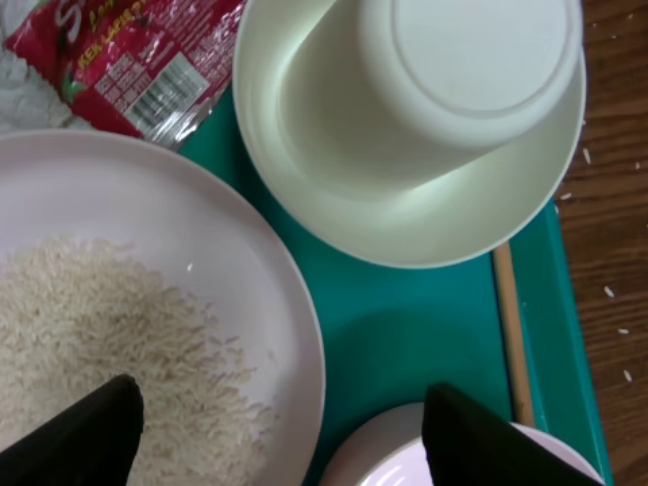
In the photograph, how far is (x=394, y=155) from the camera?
0.126 metres

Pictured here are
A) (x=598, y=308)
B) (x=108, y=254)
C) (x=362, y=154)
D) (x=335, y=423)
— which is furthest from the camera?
(x=598, y=308)

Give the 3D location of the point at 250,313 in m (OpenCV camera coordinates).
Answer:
(-0.031, 0.030, 0.182)

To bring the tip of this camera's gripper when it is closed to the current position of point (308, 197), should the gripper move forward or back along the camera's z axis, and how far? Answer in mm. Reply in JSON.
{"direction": "forward", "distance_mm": 52}

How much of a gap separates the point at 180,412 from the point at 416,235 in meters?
0.115

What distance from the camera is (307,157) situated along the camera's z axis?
14.7 centimetres

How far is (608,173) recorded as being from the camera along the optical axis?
21.8 centimetres

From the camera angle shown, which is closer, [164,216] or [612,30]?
[164,216]

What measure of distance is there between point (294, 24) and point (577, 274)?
172 mm

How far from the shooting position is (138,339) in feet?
0.544

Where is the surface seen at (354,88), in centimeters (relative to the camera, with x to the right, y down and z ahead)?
(0.8, -3.9, 11.3)

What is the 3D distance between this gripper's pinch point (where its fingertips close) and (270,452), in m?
0.105

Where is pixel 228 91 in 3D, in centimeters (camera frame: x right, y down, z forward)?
(-3.9, -6.2, 17.6)

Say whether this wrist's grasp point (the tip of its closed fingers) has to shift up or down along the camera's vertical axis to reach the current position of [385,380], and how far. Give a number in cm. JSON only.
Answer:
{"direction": "down", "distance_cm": 2.7}

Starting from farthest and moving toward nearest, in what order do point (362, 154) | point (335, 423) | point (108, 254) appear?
point (335, 423) > point (108, 254) > point (362, 154)

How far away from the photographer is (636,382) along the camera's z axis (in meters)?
0.226

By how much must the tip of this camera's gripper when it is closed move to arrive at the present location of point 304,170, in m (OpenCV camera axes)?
(0.003, -0.058, 0.054)

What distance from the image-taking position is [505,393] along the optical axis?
0.211m

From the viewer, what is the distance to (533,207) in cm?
15.4

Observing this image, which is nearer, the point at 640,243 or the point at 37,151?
the point at 37,151

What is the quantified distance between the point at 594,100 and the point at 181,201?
195 mm

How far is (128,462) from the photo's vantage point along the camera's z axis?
8.5 centimetres

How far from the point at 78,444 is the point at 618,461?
255 millimetres

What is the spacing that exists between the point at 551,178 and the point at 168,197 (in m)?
0.140

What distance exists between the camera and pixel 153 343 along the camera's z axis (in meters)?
0.168

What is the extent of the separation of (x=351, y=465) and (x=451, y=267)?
0.094 metres

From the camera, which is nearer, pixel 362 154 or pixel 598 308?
pixel 362 154
